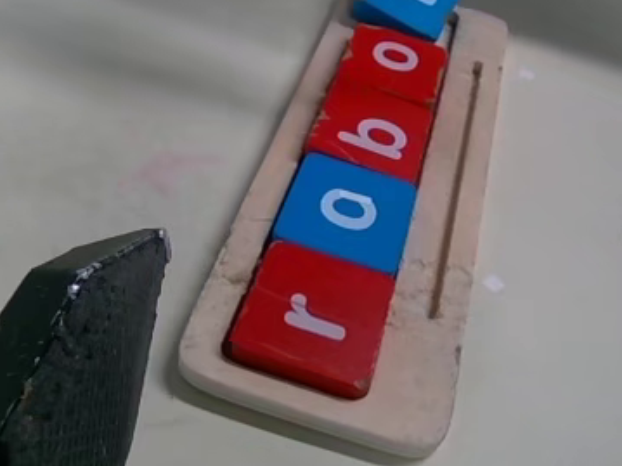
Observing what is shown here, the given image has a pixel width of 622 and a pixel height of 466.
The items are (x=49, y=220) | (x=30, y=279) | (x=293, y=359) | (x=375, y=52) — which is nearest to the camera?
(x=30, y=279)

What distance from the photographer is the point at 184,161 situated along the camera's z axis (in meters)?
0.19

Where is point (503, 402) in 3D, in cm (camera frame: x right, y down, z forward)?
(4.5, 4.0, 16.0)

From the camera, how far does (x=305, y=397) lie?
14.7 centimetres

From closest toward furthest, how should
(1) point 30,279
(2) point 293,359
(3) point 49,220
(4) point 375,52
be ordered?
(1) point 30,279
(2) point 293,359
(3) point 49,220
(4) point 375,52

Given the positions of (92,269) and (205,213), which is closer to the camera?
(92,269)

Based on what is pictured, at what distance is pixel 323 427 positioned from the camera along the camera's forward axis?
14.7 cm

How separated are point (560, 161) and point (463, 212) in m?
0.05

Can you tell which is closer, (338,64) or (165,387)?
(165,387)

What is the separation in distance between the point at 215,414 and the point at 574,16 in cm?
21.9

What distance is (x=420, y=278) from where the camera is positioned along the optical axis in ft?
0.56

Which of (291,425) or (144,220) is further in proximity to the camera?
(144,220)

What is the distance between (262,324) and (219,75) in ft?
0.32

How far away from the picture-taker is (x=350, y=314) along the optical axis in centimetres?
15.7

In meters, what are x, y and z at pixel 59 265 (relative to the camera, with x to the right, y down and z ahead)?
(-0.028, 0.004, 0.079)

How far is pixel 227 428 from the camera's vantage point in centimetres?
14.7

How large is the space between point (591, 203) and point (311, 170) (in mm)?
91

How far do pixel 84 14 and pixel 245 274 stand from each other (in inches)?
4.50

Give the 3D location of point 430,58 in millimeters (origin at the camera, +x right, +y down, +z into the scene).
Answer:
(39, -57, 220)

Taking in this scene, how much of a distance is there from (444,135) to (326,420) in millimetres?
100

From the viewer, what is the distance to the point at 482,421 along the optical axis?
6.16 inches

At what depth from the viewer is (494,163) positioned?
8.35 inches

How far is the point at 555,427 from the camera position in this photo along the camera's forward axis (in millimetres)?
158
